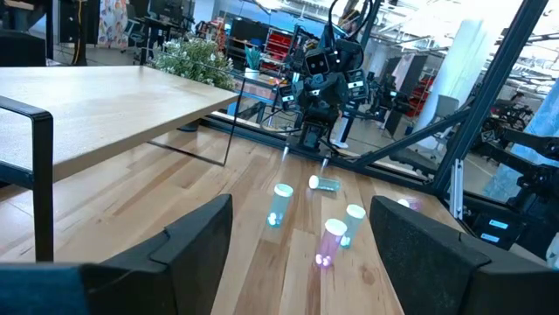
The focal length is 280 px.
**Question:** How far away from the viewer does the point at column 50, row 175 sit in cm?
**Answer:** The camera is 15.3 cm from the point at column 50, row 175.

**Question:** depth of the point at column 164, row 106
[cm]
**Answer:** Maybe 32.6 cm.

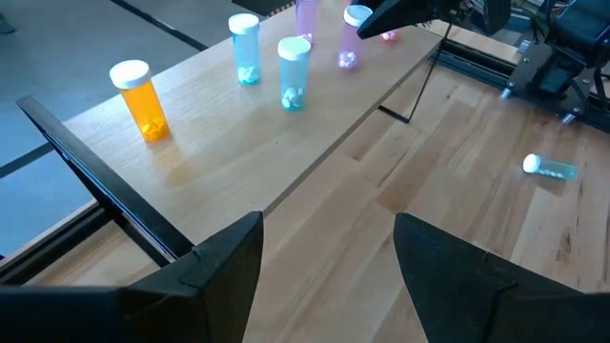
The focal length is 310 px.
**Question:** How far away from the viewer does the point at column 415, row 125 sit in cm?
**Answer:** The camera is 51.2 cm from the point at column 415, row 125.

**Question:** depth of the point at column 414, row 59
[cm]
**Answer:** Maybe 36.1 cm.

